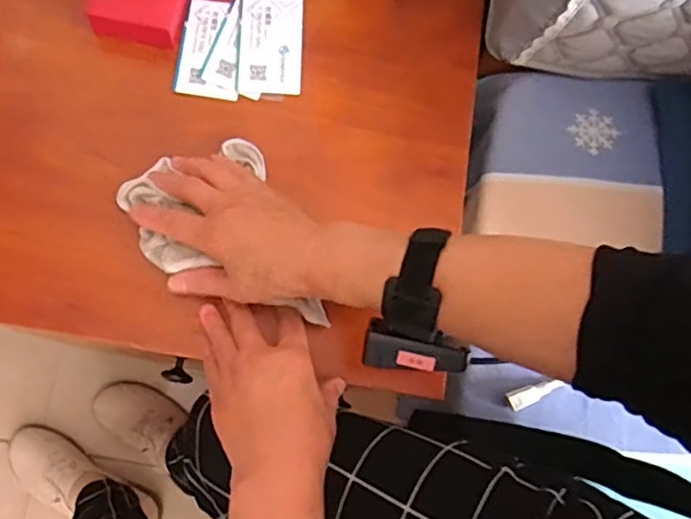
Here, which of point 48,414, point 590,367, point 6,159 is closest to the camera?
point 590,367

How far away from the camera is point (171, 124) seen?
50.3 cm

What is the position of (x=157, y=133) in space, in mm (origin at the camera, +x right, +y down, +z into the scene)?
(-155, -104, 500)

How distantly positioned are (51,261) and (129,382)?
0.45 m

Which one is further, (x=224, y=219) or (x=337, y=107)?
(x=337, y=107)

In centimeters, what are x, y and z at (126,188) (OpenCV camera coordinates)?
(-17.1, -5.5, 47.1)

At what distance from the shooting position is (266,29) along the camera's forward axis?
52.5 cm

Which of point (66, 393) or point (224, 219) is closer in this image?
point (224, 219)

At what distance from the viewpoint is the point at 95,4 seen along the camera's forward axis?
0.49m

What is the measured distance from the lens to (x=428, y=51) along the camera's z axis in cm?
54.1

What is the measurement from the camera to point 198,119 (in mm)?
505

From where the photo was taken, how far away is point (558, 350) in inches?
13.84

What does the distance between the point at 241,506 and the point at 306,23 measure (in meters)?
0.39

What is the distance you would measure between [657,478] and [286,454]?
0.853 ft

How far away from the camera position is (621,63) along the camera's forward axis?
0.55 metres

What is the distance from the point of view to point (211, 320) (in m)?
0.46

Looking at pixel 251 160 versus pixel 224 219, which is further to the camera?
pixel 251 160

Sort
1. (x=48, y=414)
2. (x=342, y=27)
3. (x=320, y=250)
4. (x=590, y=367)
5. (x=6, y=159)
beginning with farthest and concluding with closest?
1. (x=48, y=414)
2. (x=342, y=27)
3. (x=6, y=159)
4. (x=320, y=250)
5. (x=590, y=367)

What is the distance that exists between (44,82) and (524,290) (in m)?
0.41

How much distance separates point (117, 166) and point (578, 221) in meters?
0.38

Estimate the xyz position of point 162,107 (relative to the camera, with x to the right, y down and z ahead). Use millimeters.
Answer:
(-152, -126, 503)

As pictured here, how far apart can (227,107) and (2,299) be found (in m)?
0.23

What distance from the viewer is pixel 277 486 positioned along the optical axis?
0.34 meters
